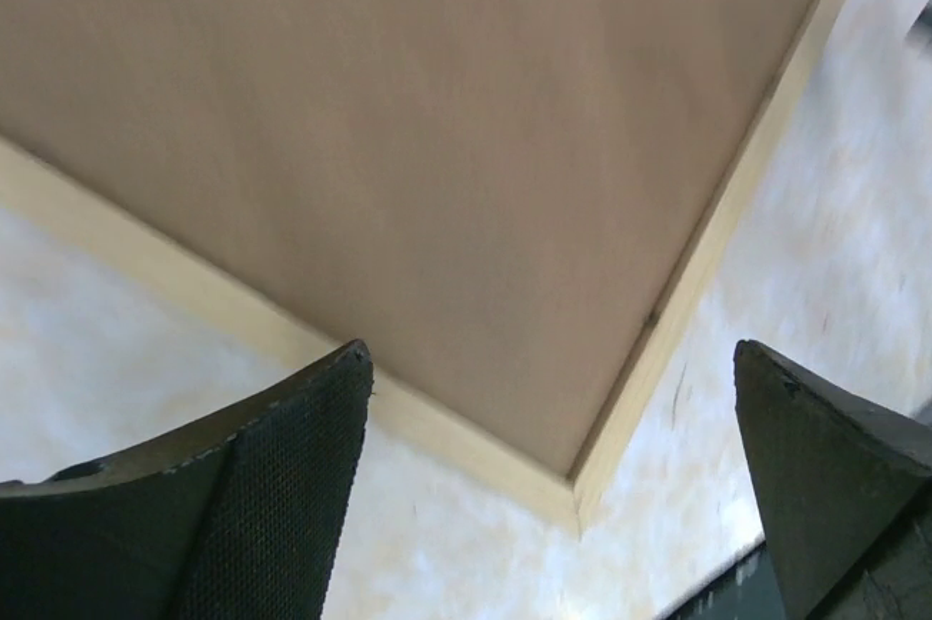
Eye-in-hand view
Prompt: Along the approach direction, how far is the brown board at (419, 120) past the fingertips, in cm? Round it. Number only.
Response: 12

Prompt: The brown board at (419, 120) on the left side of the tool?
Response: Yes.

